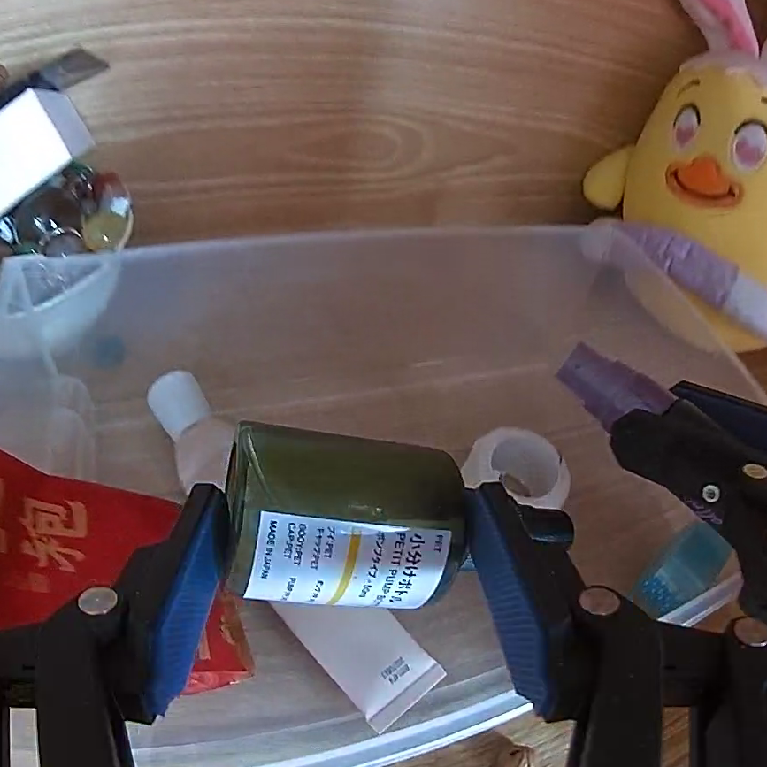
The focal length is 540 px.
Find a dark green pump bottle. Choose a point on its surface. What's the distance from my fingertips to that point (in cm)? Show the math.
Where the fingertips would meet: pixel (348, 499), depth ~ 13.1 cm
Dark green pump bottle: pixel (338, 519), depth ~ 10.4 cm
Forward = object depth - fingertip depth = 10.4 - 13.1 = -2.7 cm
Right of the fingertips ~ -0.2 cm
Down from the fingertips ~ -0.3 cm
Total distance = sqrt(forward**2 + right**2 + down**2) = sqrt((-2.7)**2 + (-0.2)**2 + (-0.3)**2) = 2.7 cm
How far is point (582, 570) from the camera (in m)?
0.184
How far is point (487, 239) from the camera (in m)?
0.206
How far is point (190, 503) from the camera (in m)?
0.104
